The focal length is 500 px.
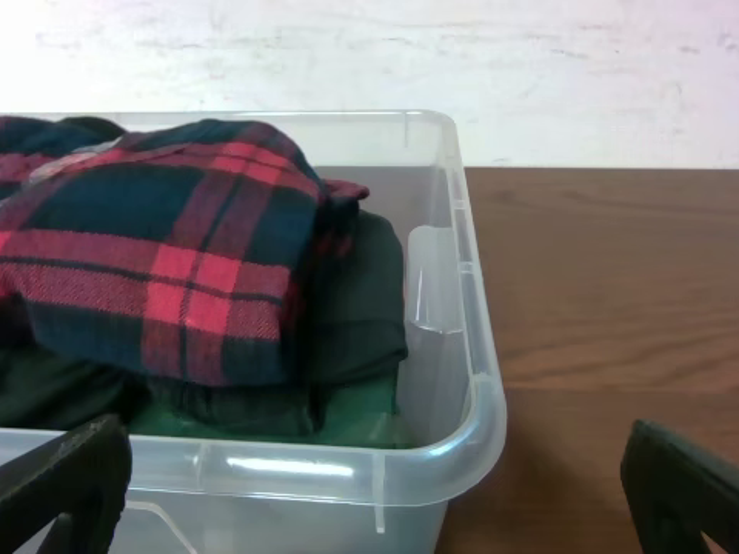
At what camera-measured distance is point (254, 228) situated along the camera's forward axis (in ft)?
0.621

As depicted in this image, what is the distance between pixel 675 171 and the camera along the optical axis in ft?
1.856

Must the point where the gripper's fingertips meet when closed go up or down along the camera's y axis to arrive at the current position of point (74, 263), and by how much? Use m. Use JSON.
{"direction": "up", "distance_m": 0.039}

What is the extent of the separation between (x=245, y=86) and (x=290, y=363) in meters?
0.452

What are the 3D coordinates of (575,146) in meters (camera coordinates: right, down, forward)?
(0.235, -0.149, 0.565)

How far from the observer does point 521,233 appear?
1.520ft

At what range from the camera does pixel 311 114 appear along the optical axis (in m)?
0.337

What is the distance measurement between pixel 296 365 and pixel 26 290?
3.77 inches

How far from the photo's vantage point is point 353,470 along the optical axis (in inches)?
4.85

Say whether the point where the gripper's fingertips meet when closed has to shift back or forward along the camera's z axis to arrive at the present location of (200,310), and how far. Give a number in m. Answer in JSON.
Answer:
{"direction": "forward", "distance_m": 0.073}

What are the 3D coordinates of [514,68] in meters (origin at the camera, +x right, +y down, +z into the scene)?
(0.154, -0.220, 0.522)

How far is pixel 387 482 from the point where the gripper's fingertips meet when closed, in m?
0.032

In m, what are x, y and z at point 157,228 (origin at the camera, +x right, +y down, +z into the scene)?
(-0.077, -0.018, 0.183)

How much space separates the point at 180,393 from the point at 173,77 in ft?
1.517

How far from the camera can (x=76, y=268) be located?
0.170 m

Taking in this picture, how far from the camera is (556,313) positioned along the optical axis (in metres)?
0.367

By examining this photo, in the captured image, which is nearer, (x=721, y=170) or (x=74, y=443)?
(x=74, y=443)

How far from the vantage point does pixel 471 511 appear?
24.4 centimetres

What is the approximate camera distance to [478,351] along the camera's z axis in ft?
0.473

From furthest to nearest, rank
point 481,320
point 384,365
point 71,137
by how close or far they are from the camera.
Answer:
1. point 71,137
2. point 384,365
3. point 481,320

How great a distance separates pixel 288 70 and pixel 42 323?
1.418 feet

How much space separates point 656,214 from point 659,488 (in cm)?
47.1

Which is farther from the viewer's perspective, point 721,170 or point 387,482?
point 721,170

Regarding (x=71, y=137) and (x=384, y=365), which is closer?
(x=384, y=365)

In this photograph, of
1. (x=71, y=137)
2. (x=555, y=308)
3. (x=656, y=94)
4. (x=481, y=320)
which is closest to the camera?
(x=481, y=320)

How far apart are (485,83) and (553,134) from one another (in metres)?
0.099

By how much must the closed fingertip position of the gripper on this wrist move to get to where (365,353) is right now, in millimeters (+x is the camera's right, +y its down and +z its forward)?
(-2, -3, 109)
